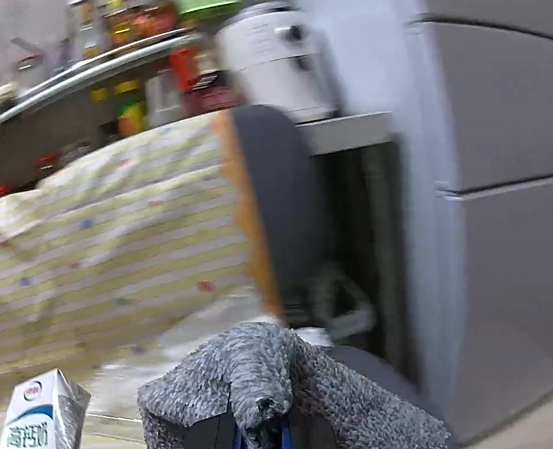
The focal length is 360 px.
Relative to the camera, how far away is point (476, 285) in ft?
1.778

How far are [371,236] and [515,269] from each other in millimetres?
289

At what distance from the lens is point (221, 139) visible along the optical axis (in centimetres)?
50.1

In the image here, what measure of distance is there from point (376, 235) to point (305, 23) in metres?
0.493

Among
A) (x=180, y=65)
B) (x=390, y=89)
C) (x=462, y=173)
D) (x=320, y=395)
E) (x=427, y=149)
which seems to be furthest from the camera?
(x=180, y=65)

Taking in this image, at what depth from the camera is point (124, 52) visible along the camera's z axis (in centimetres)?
76.6

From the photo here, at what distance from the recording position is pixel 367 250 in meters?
0.748

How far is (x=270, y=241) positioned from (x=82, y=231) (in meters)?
0.265

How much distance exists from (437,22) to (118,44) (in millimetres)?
712

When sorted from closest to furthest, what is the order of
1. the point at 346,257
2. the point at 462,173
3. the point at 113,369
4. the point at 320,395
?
the point at 320,395
the point at 113,369
the point at 462,173
the point at 346,257

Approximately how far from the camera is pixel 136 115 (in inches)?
32.72

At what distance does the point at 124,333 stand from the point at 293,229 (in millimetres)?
284

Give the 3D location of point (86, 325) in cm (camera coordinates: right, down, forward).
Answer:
(-27.6, 13.7, 46.1)

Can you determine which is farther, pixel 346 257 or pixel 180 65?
pixel 346 257

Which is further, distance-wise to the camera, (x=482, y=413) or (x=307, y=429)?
(x=482, y=413)

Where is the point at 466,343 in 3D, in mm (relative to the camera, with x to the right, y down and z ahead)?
(350, 199, 571)

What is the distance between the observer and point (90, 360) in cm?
47.6

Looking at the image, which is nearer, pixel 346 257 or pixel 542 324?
pixel 542 324

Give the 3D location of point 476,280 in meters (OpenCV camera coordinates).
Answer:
(0.335, 0.078, 0.539)

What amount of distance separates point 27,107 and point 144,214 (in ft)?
2.022

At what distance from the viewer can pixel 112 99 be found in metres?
0.861

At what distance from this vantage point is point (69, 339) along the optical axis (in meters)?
0.462

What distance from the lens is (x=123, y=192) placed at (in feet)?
1.568
